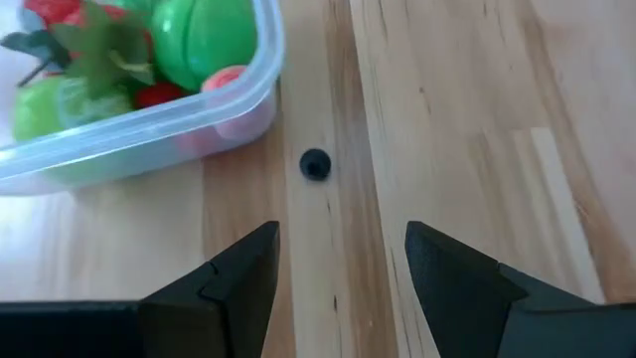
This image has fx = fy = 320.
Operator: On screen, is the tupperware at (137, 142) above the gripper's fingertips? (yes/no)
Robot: Yes.
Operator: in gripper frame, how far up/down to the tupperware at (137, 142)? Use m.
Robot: It's 0.032 m up.
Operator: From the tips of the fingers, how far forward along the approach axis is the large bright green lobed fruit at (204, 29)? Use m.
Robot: About 0.052 m along the axis.
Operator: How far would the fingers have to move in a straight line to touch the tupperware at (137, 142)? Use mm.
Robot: It measures 77 mm.
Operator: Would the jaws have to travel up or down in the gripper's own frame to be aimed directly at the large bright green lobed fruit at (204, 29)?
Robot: Go up.
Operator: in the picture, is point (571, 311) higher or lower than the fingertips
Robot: Point (571, 311) is lower in the picture.
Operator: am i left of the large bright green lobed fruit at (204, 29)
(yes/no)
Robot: no
